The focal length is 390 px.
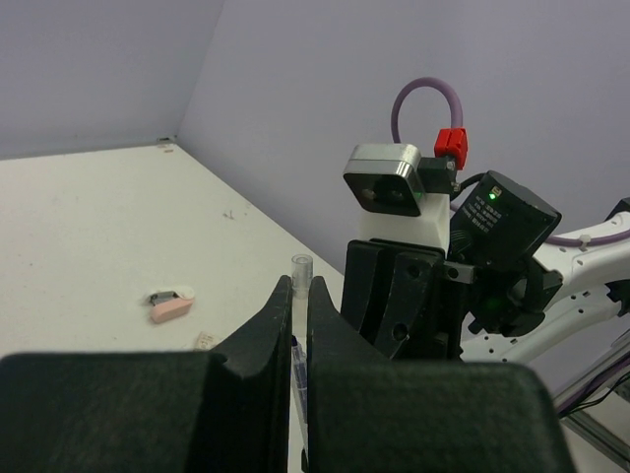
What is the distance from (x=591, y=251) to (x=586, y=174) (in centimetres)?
33.3

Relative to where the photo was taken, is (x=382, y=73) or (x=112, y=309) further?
(x=382, y=73)

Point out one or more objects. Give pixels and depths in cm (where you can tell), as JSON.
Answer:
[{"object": "pink eraser", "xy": [170, 309], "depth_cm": 50.7}, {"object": "small tan eraser", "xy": [206, 340], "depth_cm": 50.4}, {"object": "clear pen cap", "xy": [300, 266]}]

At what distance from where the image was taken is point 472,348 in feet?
1.611

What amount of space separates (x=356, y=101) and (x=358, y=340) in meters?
0.737

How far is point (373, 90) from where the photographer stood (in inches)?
29.17

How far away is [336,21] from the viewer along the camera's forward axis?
736 millimetres

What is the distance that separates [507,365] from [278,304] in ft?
0.278

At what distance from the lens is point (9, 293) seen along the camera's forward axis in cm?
43.8

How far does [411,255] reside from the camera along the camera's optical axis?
8.53 inches

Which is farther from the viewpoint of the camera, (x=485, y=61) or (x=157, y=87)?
(x=157, y=87)

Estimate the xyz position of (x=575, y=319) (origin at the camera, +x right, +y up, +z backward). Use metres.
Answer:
(0.300, -0.095, -0.448)

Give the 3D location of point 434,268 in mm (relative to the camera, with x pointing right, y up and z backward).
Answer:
(61, -16, -208)

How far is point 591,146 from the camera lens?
0.615 m

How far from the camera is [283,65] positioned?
80.4 centimetres

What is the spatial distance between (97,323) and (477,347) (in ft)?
1.555

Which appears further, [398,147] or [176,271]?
[176,271]

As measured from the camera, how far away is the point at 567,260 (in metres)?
0.359
